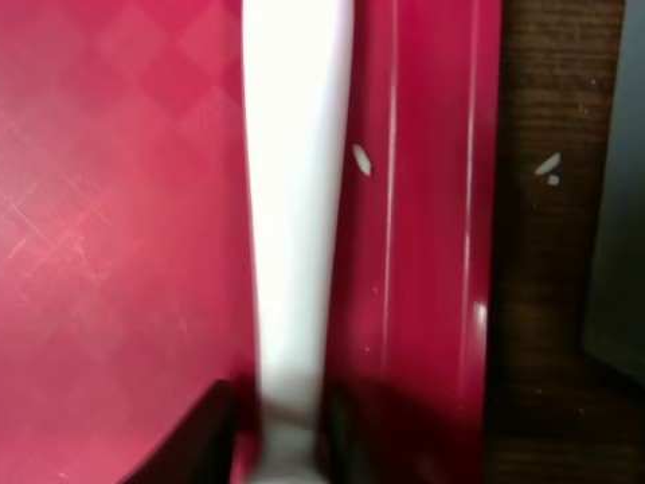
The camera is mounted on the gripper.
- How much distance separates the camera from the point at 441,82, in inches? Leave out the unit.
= 3.4
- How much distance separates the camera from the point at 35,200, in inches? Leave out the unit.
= 3.5
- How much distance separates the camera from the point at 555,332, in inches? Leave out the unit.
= 4.1
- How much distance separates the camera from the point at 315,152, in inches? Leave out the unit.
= 3.4
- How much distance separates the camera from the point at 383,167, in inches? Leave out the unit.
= 3.8
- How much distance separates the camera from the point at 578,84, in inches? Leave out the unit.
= 3.9
